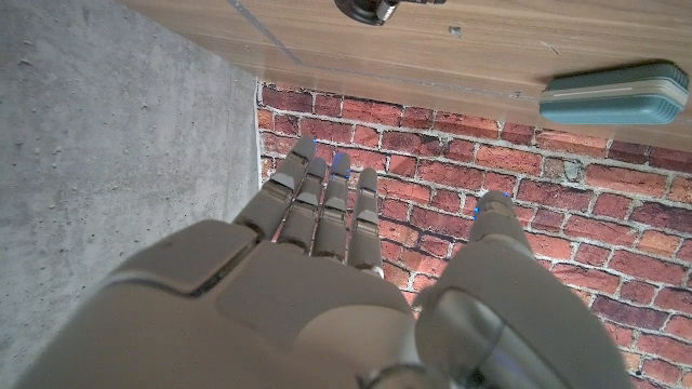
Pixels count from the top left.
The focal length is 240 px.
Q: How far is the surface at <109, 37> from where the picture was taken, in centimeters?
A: It's roughly 36.4 centimeters from the lens.
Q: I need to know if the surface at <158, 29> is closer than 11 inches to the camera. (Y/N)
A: N
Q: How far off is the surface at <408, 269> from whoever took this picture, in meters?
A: The depth is 0.801 meters.
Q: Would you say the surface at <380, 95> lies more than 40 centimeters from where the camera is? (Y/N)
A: Y
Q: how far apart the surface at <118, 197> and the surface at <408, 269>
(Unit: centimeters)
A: Straight line: 74.2 centimeters.
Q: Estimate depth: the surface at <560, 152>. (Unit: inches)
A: Roughly 26.3 inches.
